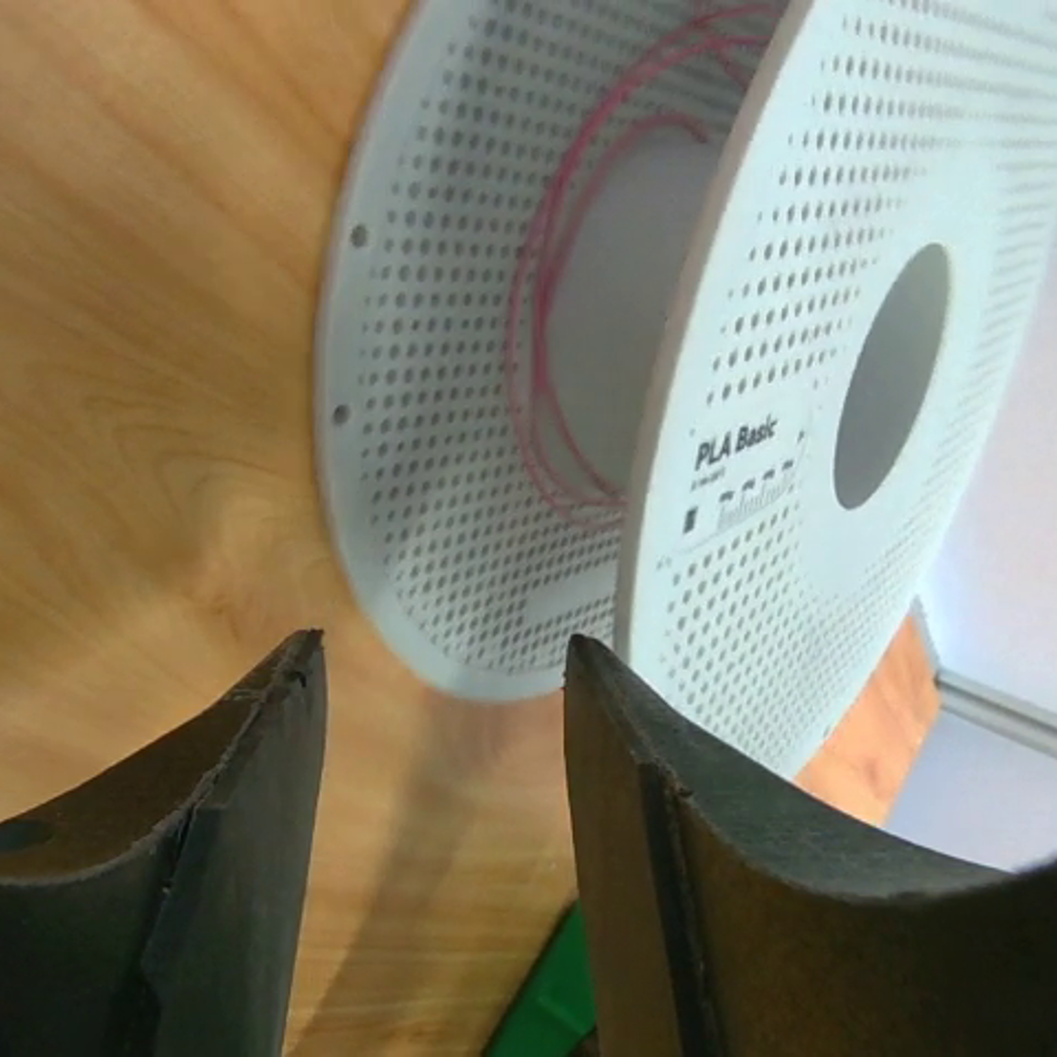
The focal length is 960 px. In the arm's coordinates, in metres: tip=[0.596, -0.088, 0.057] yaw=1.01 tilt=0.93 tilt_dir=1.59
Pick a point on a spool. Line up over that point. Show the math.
Spool: at (699, 518)
Where the gripper would land: (280, 570)
Offset right in the image ~ 0.023 m
Offset up in the image ~ 0.023 m
Image right, in the arm's axes = (cos(yaw), sin(yaw)) = (cos(1.01), sin(1.01)) = (0.532, 0.847)
Image up, in the arm's axes = (-sin(yaw), cos(yaw)) = (-0.847, 0.532)
Move = offset right * image right + offset up * image up = 0.023 * (0.532, 0.847) + 0.023 * (-0.847, 0.532) = (-0.007, 0.032) m
Goal = tip + move = (0.596, -0.088) + (-0.007, 0.032) = (0.589, -0.056) m
Length of the move = sqrt((-0.007)**2 + 0.032**2) = 0.033 m
Lined up already (within 0.02 m)? 0.033 >= 0.02, so no
